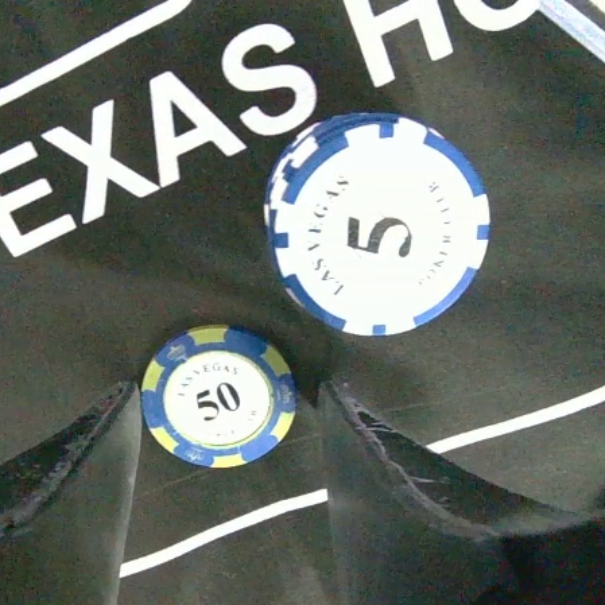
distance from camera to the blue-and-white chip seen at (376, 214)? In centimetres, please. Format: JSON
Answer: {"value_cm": 10.7}
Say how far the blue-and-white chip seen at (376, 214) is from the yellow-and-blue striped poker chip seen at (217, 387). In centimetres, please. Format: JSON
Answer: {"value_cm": 6.3}
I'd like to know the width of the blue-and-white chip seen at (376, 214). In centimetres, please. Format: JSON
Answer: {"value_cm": 4.1}
